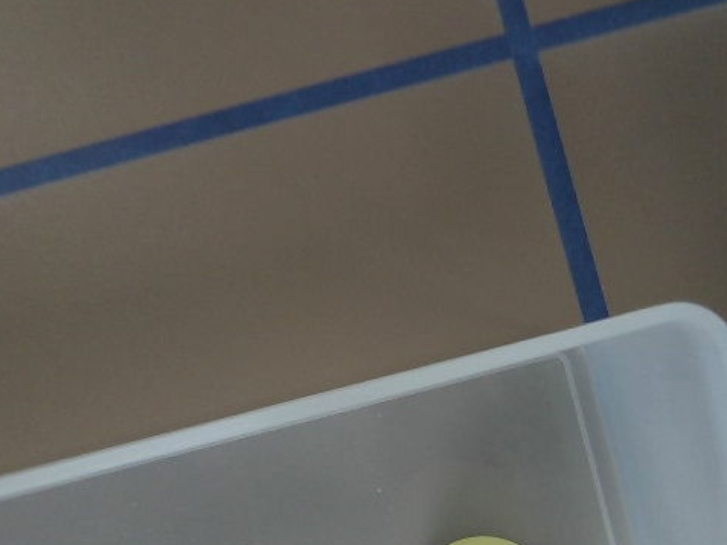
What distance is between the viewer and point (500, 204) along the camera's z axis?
0.327m

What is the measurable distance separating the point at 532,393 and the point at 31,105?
0.890 ft

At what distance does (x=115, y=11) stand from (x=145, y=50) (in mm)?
25

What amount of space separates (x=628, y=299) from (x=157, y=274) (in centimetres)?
21.8

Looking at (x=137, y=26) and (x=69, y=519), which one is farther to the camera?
(x=137, y=26)

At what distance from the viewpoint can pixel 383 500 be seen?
316 millimetres

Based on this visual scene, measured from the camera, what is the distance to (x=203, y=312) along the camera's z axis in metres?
0.332

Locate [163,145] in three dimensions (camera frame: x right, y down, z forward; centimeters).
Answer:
(-9.3, -5.9, 33.9)

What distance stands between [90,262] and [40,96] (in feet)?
0.274

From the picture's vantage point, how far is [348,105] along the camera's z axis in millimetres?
336

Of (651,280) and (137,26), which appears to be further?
(137,26)

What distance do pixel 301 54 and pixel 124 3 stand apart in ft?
0.290

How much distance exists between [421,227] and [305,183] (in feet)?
0.190

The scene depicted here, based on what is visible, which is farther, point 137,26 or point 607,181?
point 137,26

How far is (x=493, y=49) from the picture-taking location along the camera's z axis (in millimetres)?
333

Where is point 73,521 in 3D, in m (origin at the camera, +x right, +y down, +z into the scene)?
(-0.132, 0.114, 0.325)

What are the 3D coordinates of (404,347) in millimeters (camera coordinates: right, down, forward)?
(19, 35, 325)

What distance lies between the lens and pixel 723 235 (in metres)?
0.319

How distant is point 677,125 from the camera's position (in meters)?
0.324

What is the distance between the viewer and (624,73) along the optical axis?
328 millimetres

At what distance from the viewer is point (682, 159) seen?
1.059 ft
